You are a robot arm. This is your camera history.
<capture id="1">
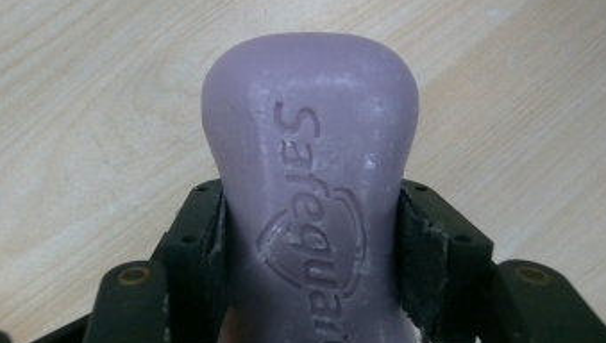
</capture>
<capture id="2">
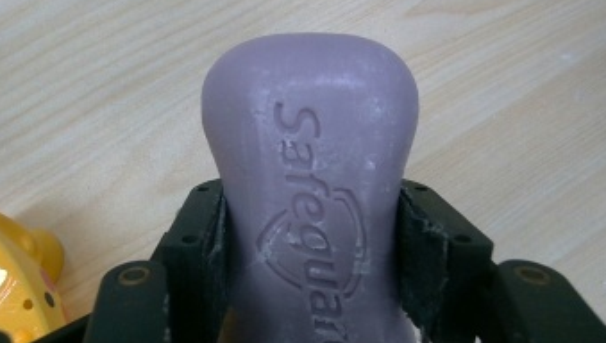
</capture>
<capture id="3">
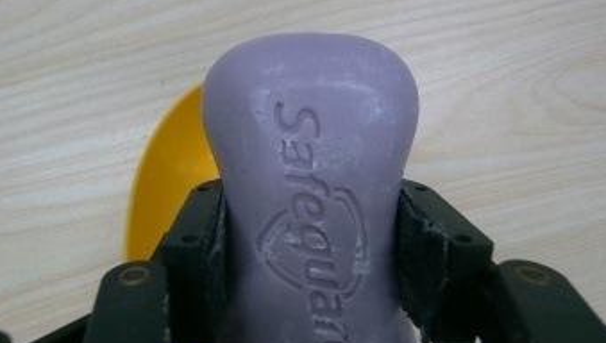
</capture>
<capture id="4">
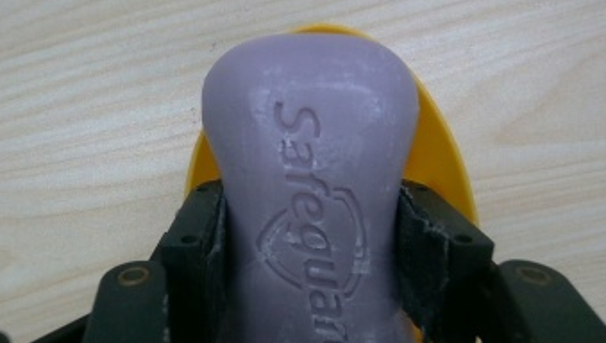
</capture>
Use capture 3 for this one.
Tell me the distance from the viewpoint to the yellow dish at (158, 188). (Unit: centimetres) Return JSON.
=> {"result_cm": 13.7}
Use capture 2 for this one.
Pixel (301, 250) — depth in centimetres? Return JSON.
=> {"result_cm": 8.0}
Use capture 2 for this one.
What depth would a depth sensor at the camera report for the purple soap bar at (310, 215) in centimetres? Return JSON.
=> {"result_cm": 8.0}
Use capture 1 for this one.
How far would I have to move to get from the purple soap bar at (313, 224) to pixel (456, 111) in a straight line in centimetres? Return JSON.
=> {"result_cm": 12.6}
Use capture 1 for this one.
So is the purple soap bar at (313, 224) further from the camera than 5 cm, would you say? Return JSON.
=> {"result": true}
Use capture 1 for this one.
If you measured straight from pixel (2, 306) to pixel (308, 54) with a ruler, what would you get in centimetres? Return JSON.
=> {"result_cm": 15.1}
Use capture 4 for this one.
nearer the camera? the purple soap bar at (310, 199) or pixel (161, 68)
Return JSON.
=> {"result": "purple soap bar at (310, 199)"}
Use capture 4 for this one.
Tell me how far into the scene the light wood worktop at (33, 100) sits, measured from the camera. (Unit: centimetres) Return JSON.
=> {"result_cm": 15.1}
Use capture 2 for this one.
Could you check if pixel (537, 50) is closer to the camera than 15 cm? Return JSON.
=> {"result": false}
